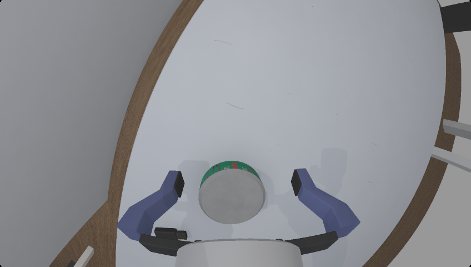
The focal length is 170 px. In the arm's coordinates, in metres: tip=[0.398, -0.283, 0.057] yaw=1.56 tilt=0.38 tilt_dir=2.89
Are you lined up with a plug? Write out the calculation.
Plug: pixel (170, 233)
Where the gripper would land: (230, 144)
Offset right in the picture ≈ -0.102 m
Offset up in the picture ≈ -0.144 m
Picture right, in the arm's axes = (cos(yaw), sin(yaw)) = (cos(1.56), sin(1.56)) = (0.011, 1.000)
Picture up, in the arm's axes = (-sin(yaw), cos(yaw)) = (-1.000, 0.011)
Move = offset right × picture right + offset up × picture up = -0.102 × (0.011, 1.000) + (-0.144) × (-1.000, 0.011) = (0.143, -0.104) m
New position = tip + move = (0.398, -0.283) + (0.143, -0.104) = (0.541, -0.387) m
Distance to move = √(0.143² + (-0.104)²) = 0.177 m
Lined up (within 0.02 m)? 0.177 ≥ 0.02, so no
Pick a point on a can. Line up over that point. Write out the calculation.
Can: pixel (231, 192)
Where the gripper would land: (230, 144)
Offset right in the picture ≈ -0.002 m
Offset up in the picture ≈ -0.050 m
Picture right, in the arm's axes = (cos(yaw), sin(yaw)) = (cos(1.56), sin(1.56)) = (0.011, 1.000)
Picture up, in the arm's axes = (-sin(yaw), cos(yaw)) = (-1.000, 0.011)
Move = offset right × picture right + offset up × picture up = -0.002 × (0.011, 1.000) + (-0.050) × (-1.000, 0.011) = (0.050, -0.003) m
New position = tip + move = (0.398, -0.283) + (0.050, -0.003) = (0.448, -0.286) m
Distance to move = √(0.050² + (-0.003)²) = 0.050 m
Lined up to begin with (within 0.02 m)? 0.050 ≥ 0.02, so no
